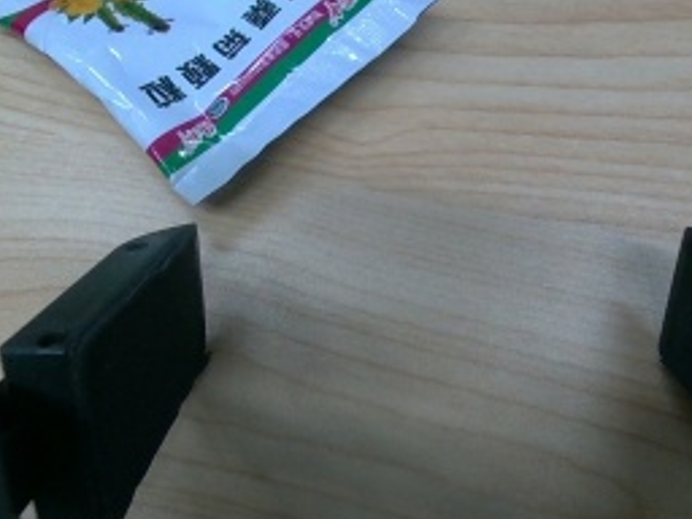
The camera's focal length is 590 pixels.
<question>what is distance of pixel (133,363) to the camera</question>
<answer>0.070 metres</answer>
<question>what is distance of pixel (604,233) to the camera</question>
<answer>0.110 metres</answer>
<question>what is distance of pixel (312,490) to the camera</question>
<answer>0.094 metres</answer>
